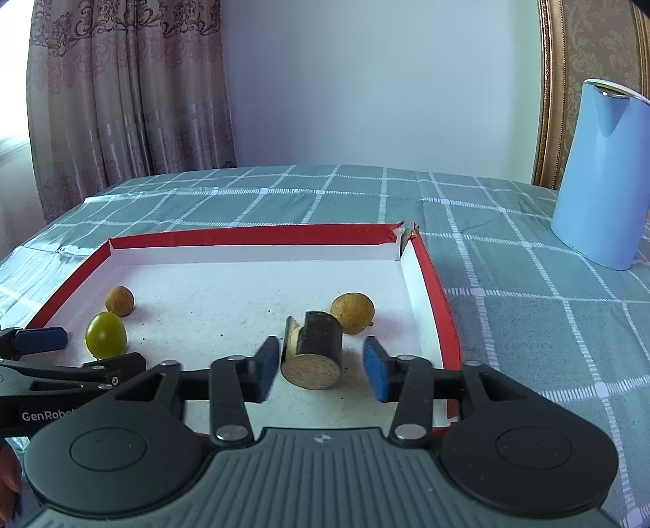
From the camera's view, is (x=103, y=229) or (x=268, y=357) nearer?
(x=268, y=357)

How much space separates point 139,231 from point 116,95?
71.1 cm

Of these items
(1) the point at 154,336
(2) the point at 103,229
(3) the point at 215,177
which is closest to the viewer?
(1) the point at 154,336

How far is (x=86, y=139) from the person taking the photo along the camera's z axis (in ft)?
2.248

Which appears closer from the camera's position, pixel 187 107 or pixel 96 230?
pixel 96 230

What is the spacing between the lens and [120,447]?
4.4 cm

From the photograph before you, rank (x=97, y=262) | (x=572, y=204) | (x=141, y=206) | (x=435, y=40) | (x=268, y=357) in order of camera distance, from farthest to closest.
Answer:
(x=435, y=40), (x=141, y=206), (x=572, y=204), (x=97, y=262), (x=268, y=357)

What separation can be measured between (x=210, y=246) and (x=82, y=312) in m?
0.150

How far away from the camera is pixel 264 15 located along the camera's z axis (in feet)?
2.871

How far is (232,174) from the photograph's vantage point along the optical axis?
57.1 cm

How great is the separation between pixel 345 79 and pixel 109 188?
2.750 feet

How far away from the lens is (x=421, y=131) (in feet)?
2.996

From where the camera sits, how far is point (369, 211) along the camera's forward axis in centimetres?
37.7

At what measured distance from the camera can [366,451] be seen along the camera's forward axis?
0.052m

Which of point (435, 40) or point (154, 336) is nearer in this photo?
point (154, 336)

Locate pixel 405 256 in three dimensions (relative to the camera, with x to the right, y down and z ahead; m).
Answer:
(0.074, -0.014, 0.264)

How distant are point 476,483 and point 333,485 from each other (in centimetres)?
2.6

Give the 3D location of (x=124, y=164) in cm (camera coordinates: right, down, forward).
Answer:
(-64.3, -34.8, 79.8)

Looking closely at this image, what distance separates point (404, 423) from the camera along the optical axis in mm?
60

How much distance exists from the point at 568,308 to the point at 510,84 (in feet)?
2.793

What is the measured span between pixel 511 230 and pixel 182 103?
122.8 cm

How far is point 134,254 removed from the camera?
0.947 feet

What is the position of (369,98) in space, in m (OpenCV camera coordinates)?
(0.164, -0.600, 0.930)
